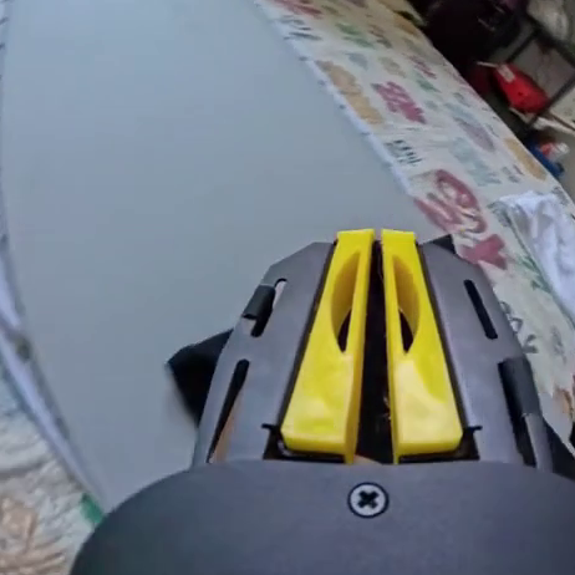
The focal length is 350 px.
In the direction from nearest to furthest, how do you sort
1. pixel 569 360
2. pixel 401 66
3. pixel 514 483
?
1. pixel 514 483
2. pixel 569 360
3. pixel 401 66

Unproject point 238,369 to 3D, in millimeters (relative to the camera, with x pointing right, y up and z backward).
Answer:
(-12, -20, -85)

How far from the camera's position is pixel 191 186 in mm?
363

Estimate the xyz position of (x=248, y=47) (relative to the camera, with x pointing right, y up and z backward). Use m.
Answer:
(-0.092, 0.420, -0.539)

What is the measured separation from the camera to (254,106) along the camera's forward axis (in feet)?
1.54

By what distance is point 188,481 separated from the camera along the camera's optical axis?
0.196ft

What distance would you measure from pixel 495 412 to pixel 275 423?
0.151 ft

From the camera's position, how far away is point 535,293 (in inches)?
24.36

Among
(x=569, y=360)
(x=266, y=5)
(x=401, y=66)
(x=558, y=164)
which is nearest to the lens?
(x=569, y=360)

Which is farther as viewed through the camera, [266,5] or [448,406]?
[266,5]

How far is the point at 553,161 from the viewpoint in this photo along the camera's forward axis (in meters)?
1.78

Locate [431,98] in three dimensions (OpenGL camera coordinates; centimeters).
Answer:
(40.8, 55.4, -86.5)

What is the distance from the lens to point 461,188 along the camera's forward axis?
669 mm

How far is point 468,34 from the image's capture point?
5.239ft

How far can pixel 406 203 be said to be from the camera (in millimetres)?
522

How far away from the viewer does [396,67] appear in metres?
0.85

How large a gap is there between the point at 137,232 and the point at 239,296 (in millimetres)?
112

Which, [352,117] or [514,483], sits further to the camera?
[352,117]

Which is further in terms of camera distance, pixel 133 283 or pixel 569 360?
pixel 569 360

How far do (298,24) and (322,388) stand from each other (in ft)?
3.01

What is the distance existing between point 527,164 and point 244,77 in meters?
1.11

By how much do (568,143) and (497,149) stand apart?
5.246 ft

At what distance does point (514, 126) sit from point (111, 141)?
7.617 feet
